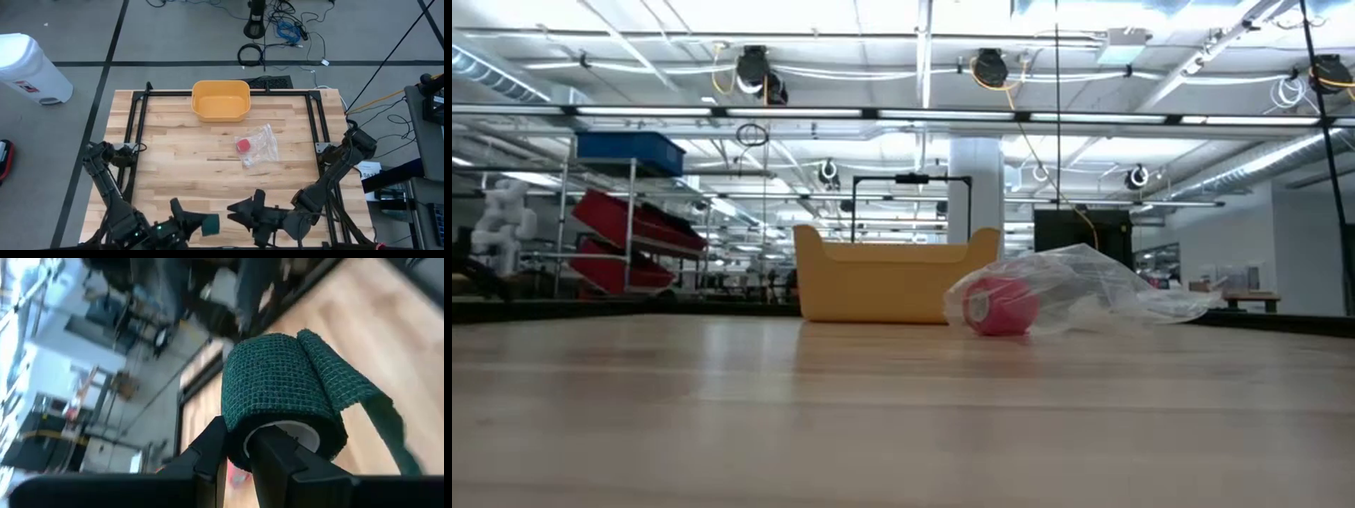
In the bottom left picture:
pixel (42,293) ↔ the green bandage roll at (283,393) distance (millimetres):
5314
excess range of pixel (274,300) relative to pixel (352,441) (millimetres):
248
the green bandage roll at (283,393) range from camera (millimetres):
86
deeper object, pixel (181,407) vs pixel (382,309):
pixel (181,407)
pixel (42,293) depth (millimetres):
4086
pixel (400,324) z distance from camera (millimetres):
387
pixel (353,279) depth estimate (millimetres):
501
